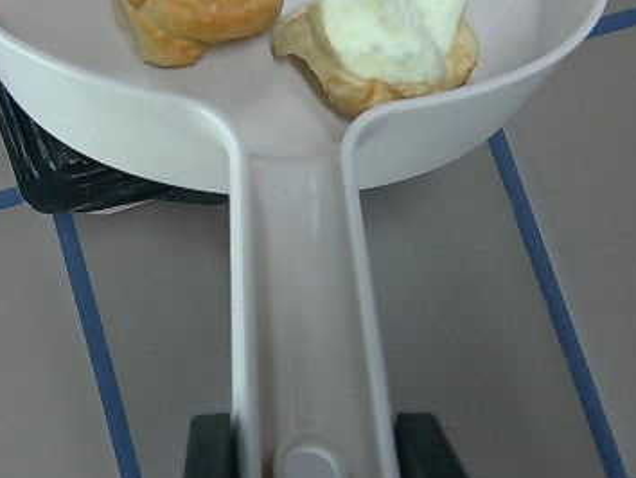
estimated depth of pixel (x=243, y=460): 0.138 m
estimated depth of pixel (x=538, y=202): 0.458 m
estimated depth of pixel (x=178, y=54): 0.240 m
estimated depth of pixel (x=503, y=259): 0.454 m
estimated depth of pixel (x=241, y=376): 0.150 m
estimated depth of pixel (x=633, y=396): 0.453 m
